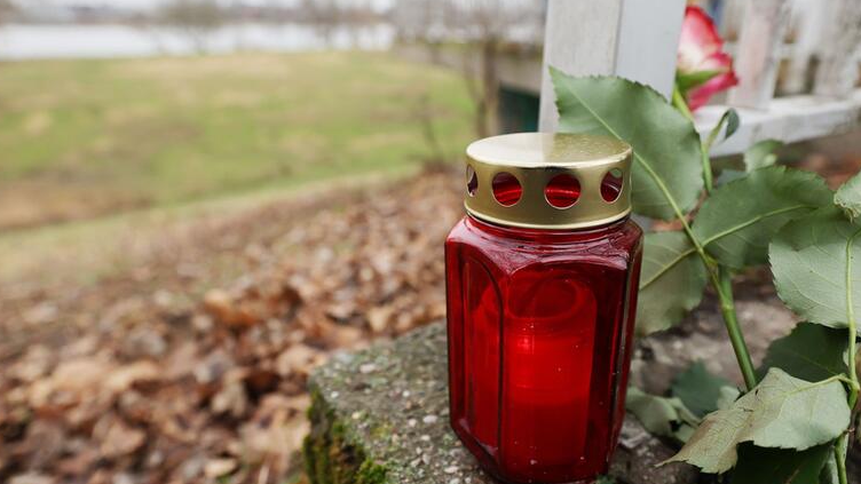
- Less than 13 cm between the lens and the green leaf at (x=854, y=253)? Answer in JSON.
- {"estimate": false}
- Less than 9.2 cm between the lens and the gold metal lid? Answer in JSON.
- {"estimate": false}
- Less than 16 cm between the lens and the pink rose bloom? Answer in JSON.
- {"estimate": false}
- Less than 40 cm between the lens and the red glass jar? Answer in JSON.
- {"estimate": true}
